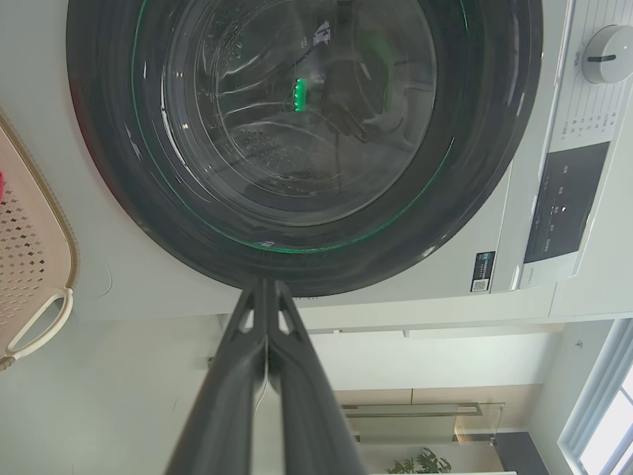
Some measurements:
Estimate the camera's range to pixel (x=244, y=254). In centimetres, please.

Looks like 39.2 cm.

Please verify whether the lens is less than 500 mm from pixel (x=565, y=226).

Yes.

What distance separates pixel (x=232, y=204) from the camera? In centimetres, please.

I'd estimate 40.0 cm.

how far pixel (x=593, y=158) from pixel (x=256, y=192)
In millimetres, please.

approx 334 mm

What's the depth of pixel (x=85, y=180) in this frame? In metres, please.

Estimated at 0.377 m.

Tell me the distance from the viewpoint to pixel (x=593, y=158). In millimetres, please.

About 338 mm.

